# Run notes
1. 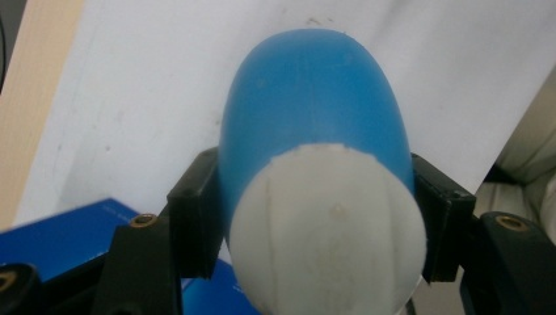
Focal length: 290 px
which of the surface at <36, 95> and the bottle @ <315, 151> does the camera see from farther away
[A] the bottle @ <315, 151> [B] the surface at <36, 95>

B

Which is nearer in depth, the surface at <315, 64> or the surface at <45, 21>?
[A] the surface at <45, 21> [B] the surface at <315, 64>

B

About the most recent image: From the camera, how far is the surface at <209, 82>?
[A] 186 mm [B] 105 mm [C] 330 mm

C

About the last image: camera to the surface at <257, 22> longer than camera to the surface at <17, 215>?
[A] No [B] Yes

A

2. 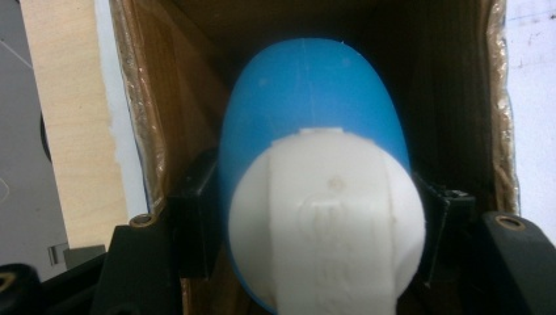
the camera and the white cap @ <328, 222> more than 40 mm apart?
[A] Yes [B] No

A

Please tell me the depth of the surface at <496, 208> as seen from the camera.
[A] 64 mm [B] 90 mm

A

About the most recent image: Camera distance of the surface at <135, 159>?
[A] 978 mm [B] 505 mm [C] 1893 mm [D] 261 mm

D

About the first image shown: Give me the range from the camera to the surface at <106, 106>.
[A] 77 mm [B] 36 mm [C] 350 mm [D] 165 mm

C

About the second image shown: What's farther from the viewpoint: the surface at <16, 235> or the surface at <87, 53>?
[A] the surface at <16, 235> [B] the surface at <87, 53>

A

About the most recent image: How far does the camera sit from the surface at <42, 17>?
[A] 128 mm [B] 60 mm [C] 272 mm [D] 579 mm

C

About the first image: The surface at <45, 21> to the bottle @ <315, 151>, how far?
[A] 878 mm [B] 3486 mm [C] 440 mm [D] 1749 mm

C

